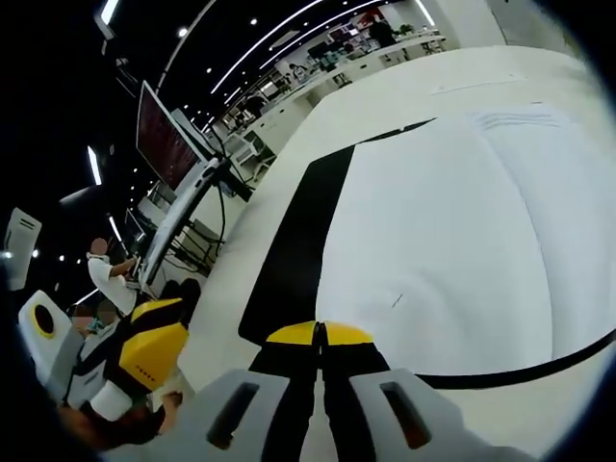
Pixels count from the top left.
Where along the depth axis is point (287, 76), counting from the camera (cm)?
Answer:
440 cm.
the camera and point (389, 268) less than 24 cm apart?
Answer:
Yes.
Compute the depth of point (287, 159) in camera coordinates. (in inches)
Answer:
19 in.
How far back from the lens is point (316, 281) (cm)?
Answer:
19 cm.
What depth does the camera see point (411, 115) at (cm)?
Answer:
27 cm.
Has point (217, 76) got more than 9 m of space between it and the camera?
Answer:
No.
